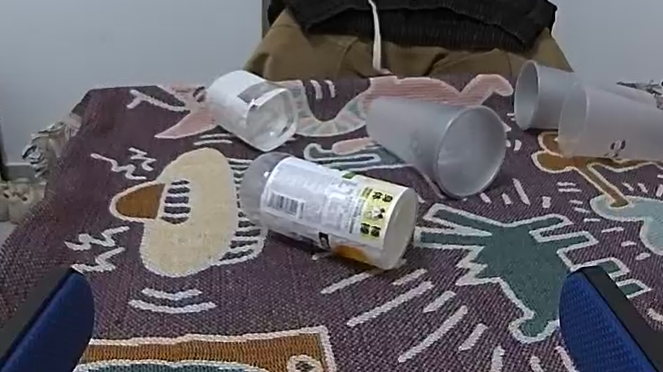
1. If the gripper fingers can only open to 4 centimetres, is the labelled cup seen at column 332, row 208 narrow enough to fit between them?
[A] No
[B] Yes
A
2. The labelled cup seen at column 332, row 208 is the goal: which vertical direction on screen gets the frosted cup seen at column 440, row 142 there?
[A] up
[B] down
B
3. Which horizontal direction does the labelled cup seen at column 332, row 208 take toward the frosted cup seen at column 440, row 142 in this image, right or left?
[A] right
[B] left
A
